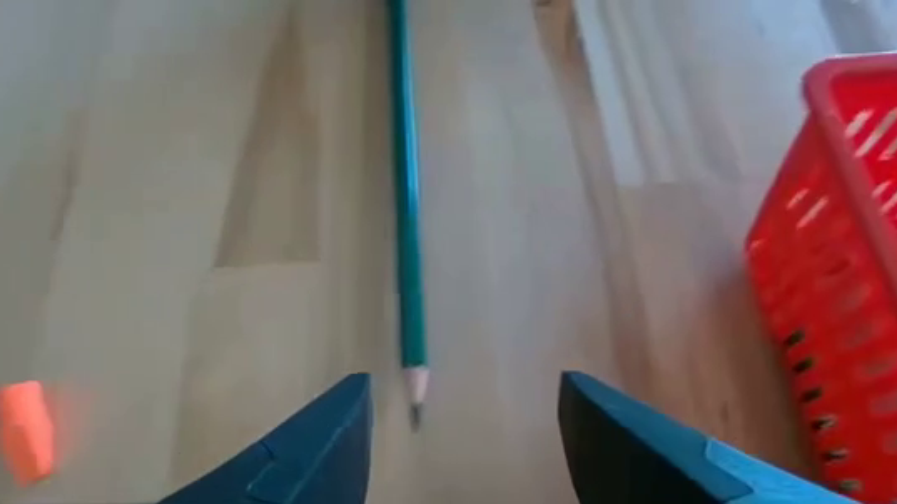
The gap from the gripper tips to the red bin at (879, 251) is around 0.078 metres.
